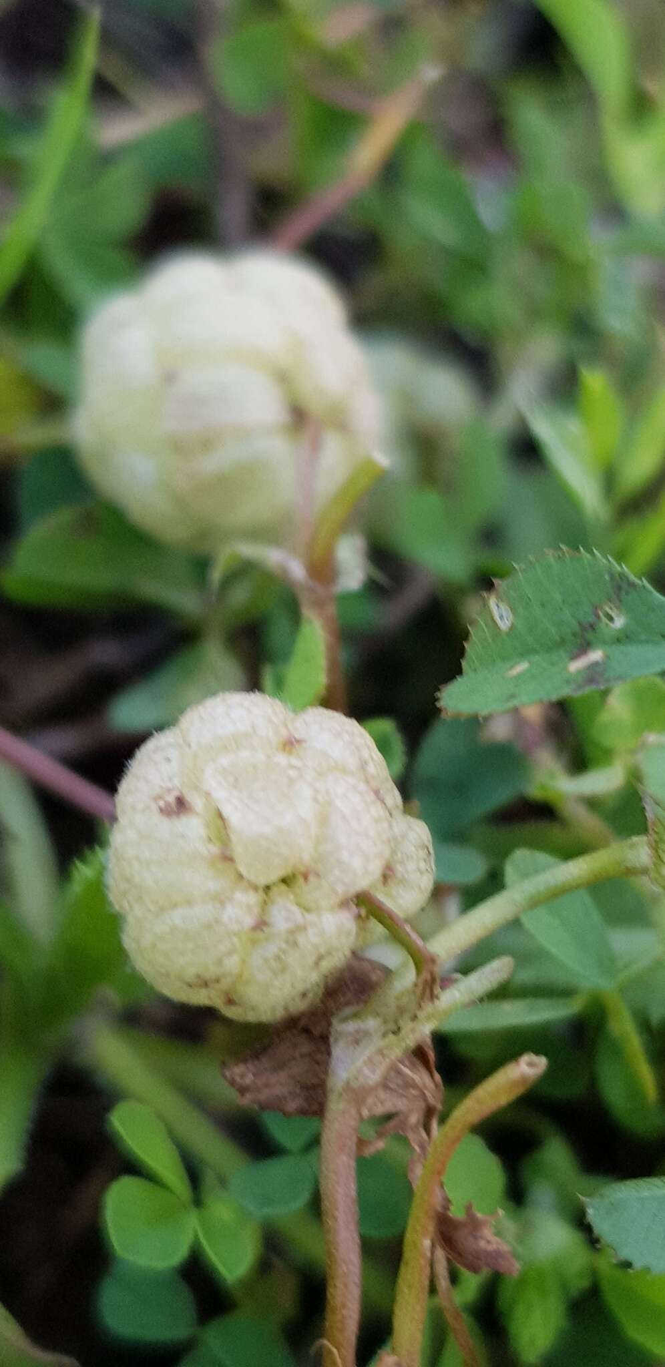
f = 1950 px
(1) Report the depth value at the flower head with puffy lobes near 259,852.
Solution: The flower head with puffy lobes near 259,852 sits 7.5 centimetres from the camera.
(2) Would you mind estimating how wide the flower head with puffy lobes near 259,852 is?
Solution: The real width of the flower head with puffy lobes near 259,852 is roughly 1.3 centimetres.
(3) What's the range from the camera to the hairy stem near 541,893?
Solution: Seen from the camera, the hairy stem near 541,893 lies at a depth of 8.1 centimetres.
